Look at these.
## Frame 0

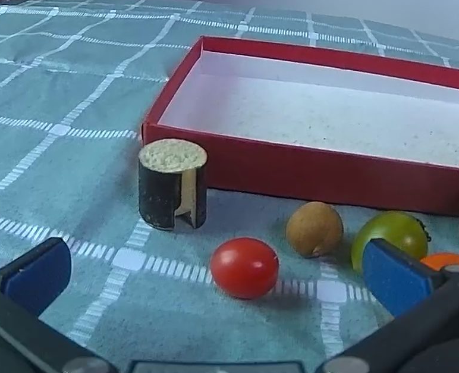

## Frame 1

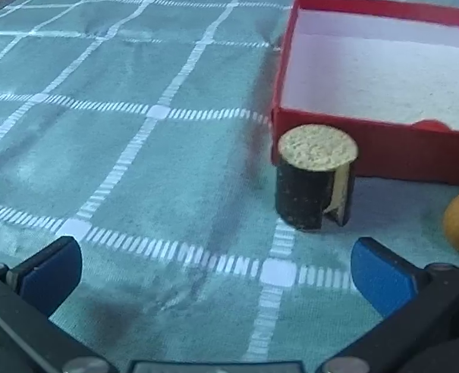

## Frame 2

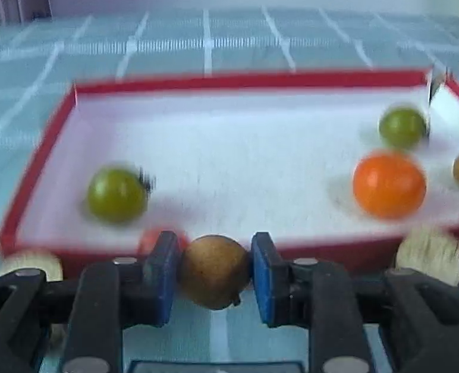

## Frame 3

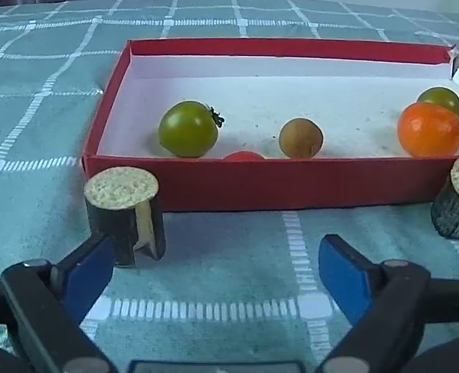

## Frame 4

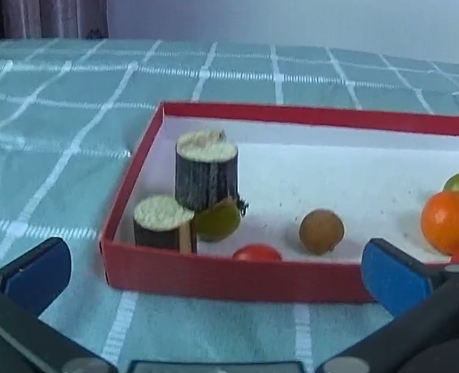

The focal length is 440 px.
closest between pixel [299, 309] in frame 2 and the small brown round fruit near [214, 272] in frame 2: Pixel [299, 309] in frame 2
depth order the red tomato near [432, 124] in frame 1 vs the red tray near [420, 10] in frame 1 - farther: The red tray
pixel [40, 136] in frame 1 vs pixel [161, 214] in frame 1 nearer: Pixel [161, 214] in frame 1
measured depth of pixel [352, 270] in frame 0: 20.0 centimeters
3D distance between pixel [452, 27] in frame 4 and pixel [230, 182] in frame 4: 106.1 centimeters
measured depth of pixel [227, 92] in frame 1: 28.0 centimeters
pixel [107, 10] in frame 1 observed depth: 41.7 centimeters
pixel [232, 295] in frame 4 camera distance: 22.5 centimeters
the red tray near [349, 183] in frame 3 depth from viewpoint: 22.2 centimeters
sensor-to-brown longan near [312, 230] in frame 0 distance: 19.8 centimeters
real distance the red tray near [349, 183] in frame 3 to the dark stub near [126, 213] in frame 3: 11.2 centimeters
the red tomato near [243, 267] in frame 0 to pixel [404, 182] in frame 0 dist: 10.7 centimeters
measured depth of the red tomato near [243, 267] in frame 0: 17.5 centimeters
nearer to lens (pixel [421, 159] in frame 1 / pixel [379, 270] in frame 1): Pixel [379, 270] in frame 1
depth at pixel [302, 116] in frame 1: 19.6 centimeters
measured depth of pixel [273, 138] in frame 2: 32.4 centimeters
